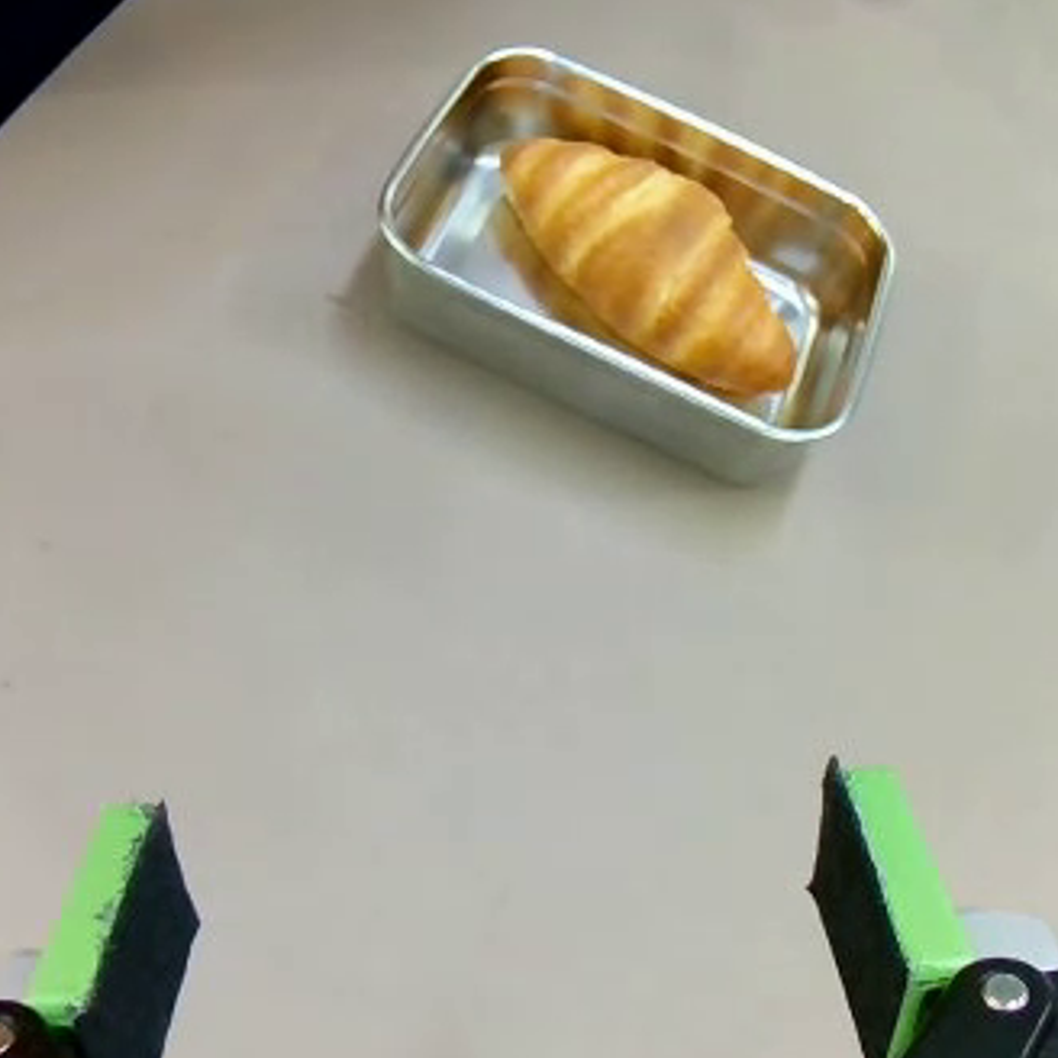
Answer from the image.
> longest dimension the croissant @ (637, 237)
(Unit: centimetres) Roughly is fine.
Estimated 14 cm.
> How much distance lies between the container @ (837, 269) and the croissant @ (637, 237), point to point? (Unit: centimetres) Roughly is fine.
It's about 10 cm.
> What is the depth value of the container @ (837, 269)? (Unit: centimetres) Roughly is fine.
It's roughly 47 cm from the lens.
